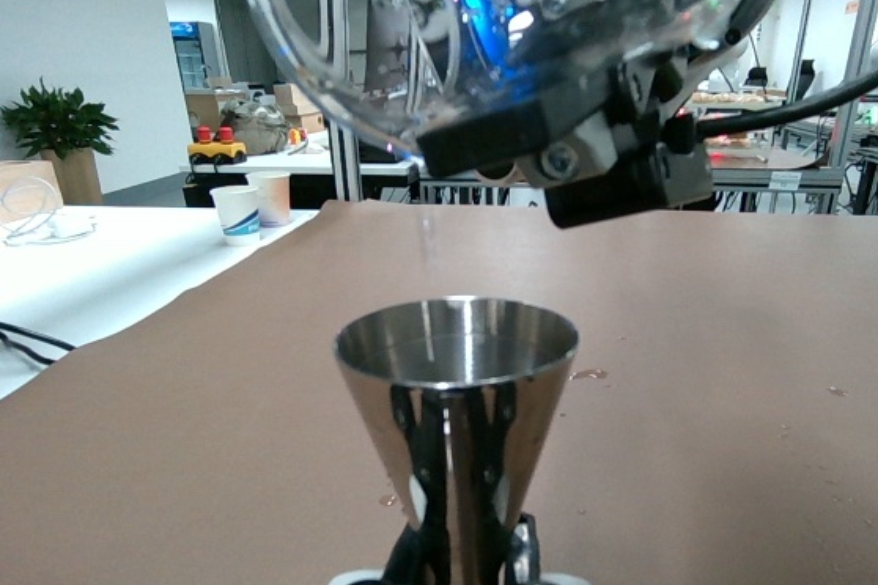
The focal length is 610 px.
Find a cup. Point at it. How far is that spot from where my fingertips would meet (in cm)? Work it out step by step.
Where the fingertips would meet: at (470, 570), depth ~ 16.4 cm
Cup: at (236, 203), depth ~ 94.2 cm
Forward = object depth - fingertip depth = 94.2 - 16.4 = 77.8 cm
Right of the fingertips ~ -41.1 cm
Down from the fingertips ~ -27.4 cm
Distance = sqrt(forward**2 + right**2 + down**2) = sqrt(77.8**2 + (-41.1)**2 + (-27.4)**2) = 92.2 cm
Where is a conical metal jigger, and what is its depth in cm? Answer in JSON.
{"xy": [449, 452], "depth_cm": 10.2}
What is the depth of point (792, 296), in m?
0.713
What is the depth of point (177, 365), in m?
0.542
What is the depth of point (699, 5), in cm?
18.6
